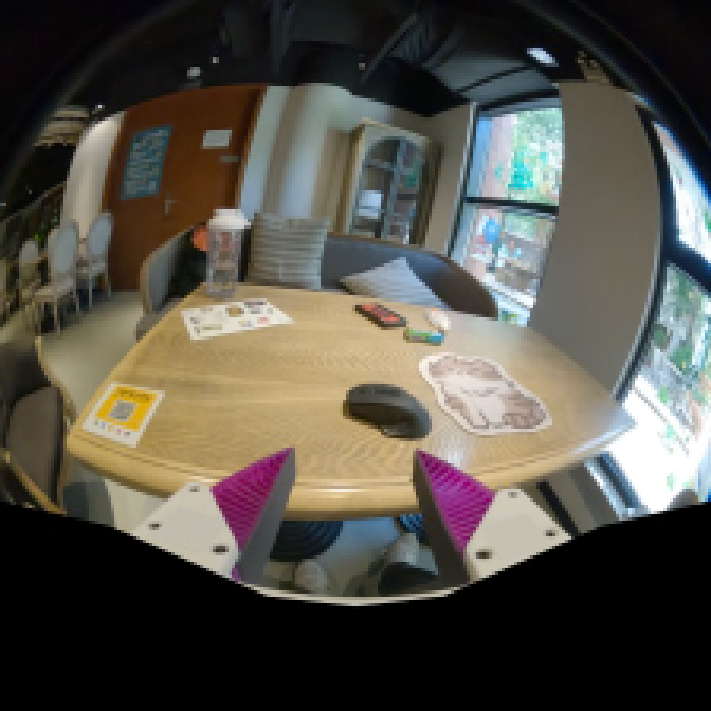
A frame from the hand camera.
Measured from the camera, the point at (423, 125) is 84.7 inches away.
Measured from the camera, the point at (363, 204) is 90.6 inches away.
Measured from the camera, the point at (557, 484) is 42.4 inches away.
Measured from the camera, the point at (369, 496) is 9.9 inches away.
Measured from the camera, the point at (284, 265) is 56.6 inches away.
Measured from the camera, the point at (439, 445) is 13.1 inches away.
